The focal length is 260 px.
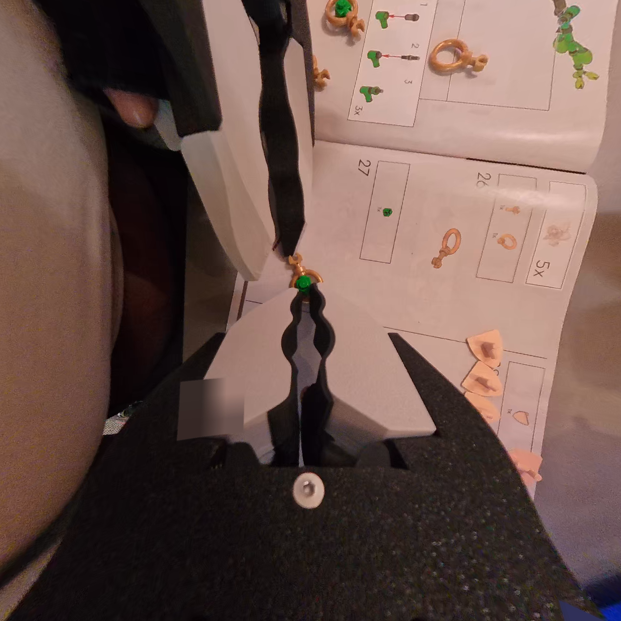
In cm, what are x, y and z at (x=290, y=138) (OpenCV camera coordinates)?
(-0.9, -7.9, 11.9)

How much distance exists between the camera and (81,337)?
112mm

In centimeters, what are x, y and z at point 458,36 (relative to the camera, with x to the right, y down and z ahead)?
(8.4, -15.5, 14.8)

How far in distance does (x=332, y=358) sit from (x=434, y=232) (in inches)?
4.12

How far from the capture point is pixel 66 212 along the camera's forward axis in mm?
105

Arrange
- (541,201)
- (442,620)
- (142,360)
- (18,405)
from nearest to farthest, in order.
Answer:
(442,620), (18,405), (541,201), (142,360)

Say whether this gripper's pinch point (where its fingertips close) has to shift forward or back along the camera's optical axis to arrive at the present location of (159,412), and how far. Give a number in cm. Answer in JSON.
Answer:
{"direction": "back", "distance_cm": 7.6}

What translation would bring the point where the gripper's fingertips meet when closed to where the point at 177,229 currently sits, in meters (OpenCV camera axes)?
(-0.082, -0.041, 0.020)

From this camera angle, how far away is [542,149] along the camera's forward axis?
14.0cm

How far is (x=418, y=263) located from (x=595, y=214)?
8.8 centimetres

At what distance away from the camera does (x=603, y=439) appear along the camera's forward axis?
5.14 inches

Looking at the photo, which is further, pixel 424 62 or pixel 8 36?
pixel 424 62

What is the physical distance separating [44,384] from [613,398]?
25.5 cm

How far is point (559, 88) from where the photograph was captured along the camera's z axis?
14.0 cm

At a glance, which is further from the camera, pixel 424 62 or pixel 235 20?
pixel 424 62

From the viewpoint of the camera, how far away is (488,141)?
0.471 ft

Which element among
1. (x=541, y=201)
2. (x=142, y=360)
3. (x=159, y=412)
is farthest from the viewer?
(x=142, y=360)

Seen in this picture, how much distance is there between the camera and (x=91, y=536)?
4.6 cm

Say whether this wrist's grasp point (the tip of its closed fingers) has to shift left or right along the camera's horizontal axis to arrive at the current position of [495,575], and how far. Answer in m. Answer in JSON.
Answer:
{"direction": "right", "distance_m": 0.030}

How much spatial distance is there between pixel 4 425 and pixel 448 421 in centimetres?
14.0

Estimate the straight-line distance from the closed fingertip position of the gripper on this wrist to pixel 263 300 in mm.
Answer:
28

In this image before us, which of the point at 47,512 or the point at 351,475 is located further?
the point at 47,512

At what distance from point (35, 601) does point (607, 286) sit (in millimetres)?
224

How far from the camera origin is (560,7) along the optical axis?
14.2 centimetres

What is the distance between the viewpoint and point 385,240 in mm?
147

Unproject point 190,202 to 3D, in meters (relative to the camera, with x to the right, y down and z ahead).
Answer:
(-0.074, -0.067, 0.161)

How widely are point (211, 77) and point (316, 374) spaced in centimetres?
12.9
